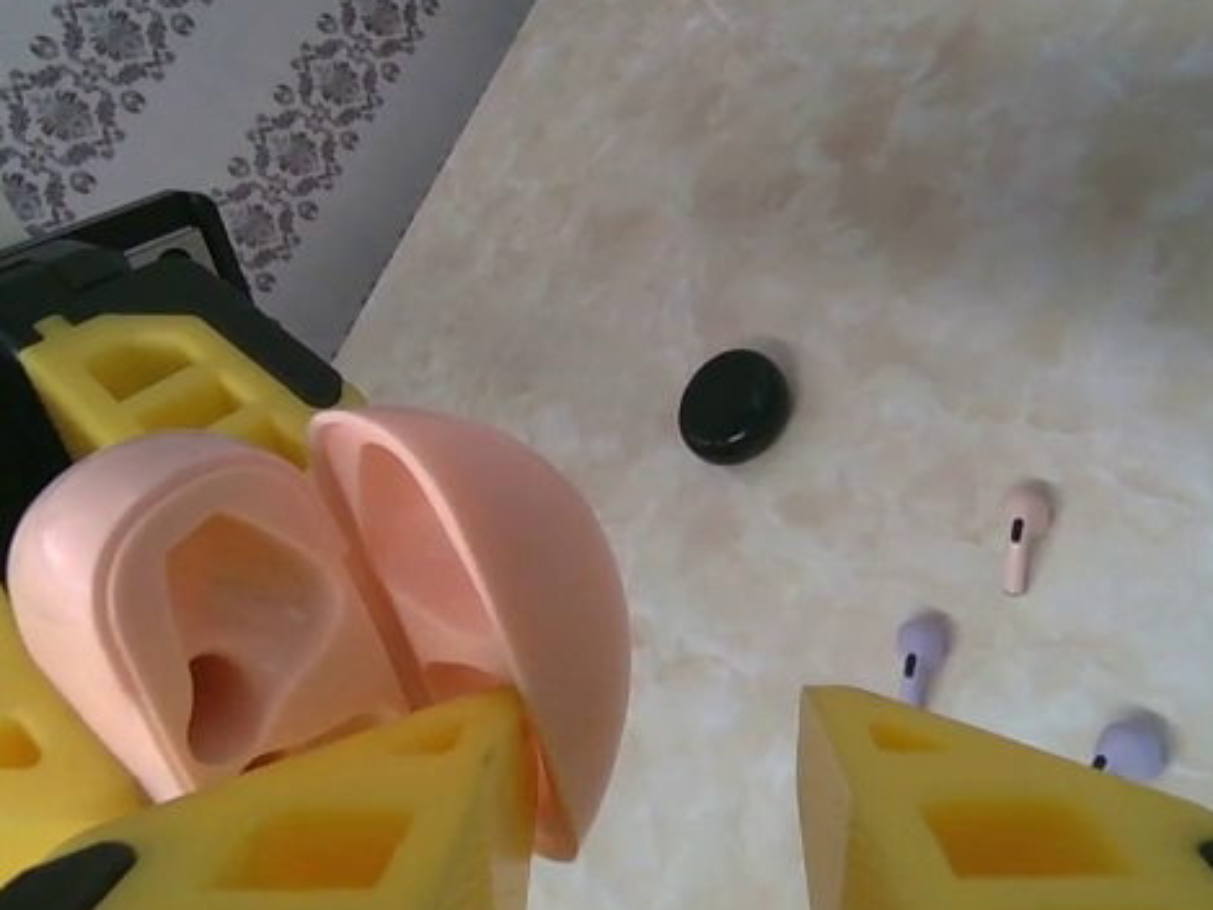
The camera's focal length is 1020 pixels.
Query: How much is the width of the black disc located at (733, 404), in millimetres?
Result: Around 48 millimetres across.
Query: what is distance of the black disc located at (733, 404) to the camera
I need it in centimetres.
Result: Roughly 40.8 centimetres.
